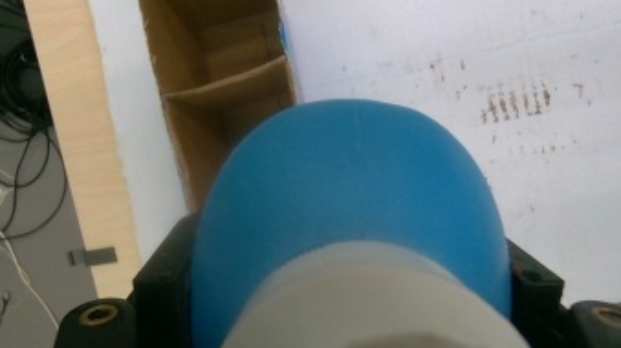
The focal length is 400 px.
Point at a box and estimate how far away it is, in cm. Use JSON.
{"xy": [217, 37], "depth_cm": 44.1}
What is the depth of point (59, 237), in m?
1.214
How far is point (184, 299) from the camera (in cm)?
9.2
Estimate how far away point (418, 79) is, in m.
0.432
